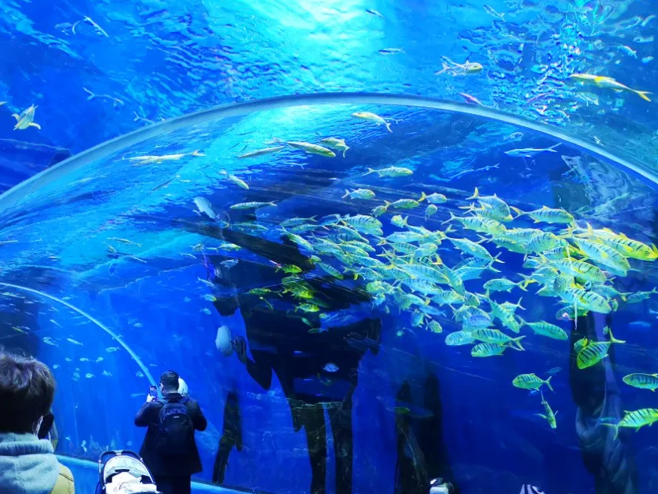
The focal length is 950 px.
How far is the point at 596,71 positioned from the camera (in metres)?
5.88

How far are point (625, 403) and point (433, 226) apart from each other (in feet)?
14.0

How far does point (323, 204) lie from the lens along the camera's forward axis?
33.9ft

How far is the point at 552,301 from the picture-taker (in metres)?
12.4

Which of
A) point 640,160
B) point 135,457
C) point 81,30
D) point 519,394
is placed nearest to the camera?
point 81,30

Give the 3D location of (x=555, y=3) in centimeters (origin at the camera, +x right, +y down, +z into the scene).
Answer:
(127, -136, 548)

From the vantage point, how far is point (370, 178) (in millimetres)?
9280

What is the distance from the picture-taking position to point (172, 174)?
931 cm

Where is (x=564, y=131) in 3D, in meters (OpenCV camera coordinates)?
(1.54, -0.74, 6.30)

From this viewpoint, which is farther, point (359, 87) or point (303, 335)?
point (303, 335)

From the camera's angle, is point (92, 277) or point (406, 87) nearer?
point (406, 87)

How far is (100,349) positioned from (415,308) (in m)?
8.97

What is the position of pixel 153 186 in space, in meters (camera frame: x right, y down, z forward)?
(-1.78, -0.61, 9.69)

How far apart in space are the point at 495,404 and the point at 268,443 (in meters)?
4.35

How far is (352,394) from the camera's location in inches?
580

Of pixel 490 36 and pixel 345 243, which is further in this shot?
pixel 345 243

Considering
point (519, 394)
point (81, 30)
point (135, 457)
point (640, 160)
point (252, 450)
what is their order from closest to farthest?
point (81, 30)
point (640, 160)
point (135, 457)
point (519, 394)
point (252, 450)

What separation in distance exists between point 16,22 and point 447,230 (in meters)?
6.49

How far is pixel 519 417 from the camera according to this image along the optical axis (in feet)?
46.1

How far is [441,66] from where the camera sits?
5.92 metres

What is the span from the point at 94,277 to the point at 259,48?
33.0 ft

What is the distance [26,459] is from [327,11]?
3.66 m

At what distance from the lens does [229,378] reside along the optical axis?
1648 cm
